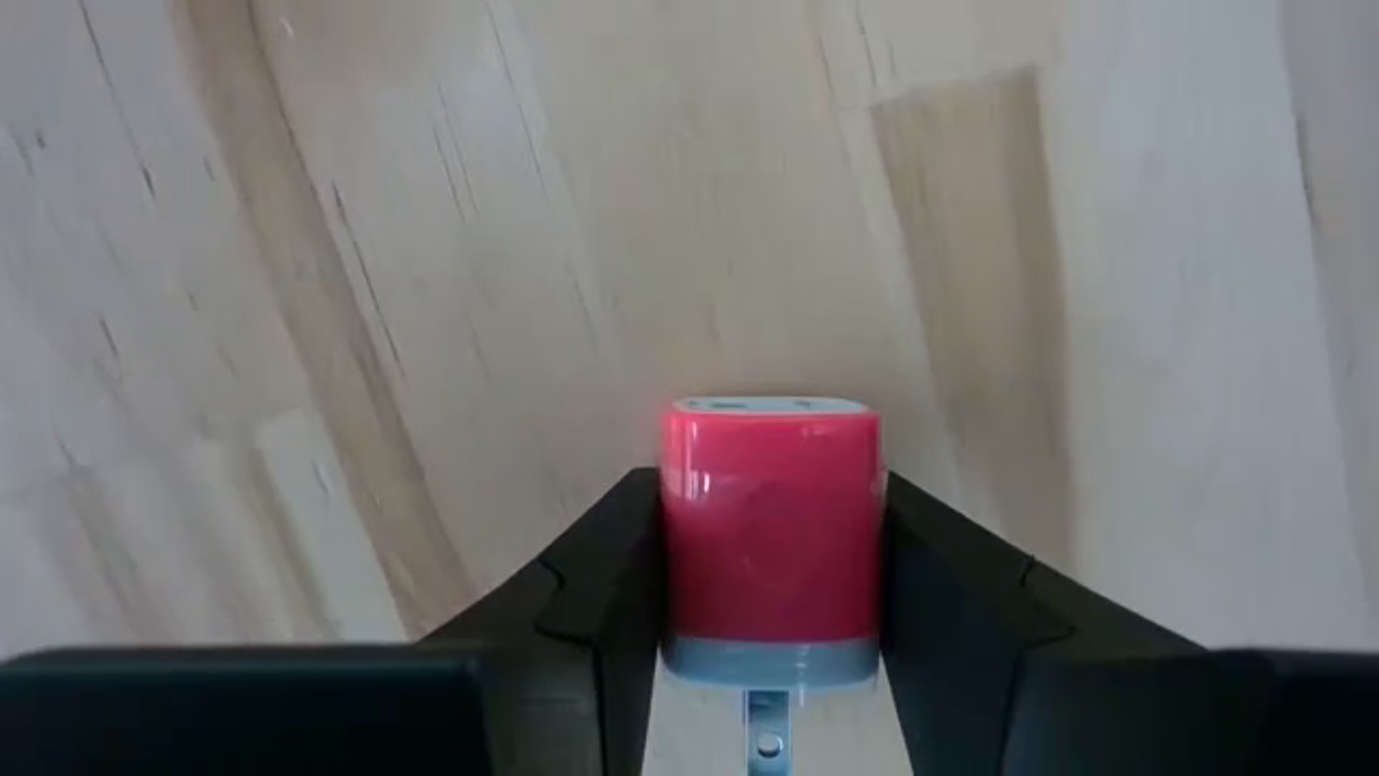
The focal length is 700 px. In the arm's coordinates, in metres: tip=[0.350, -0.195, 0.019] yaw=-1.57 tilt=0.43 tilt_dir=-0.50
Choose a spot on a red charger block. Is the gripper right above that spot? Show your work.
Red charger block: pixel (770, 529)
Spot straight below the gripper: (758, 515)
Gap right in the picture ≈ -0.006 m
Gap up in the picture ≈ 0.002 m
Picture right, in the arm's axes = (cos(yaw), sin(yaw)) = (cos(-1.57), sin(-1.57)) = (0.001, -1.000)
Picture up, in the arm's axes = (-sin(yaw), cos(yaw)) = (1.000, 0.001)
Move = gap right × picture right + gap up × picture up = -0.006 × (0.001, -1.000) + 0.002 × (1.000, 0.001) = (0.002, 0.006) m
New position = tip + move = (0.350, -0.195) + (0.002, 0.006) = (0.352, -0.189) m
Length of the move = √(0.002² + 0.006²) = 0.006 m
Lined up (within 0.02 m)? 0.006 < 0.02, so yes
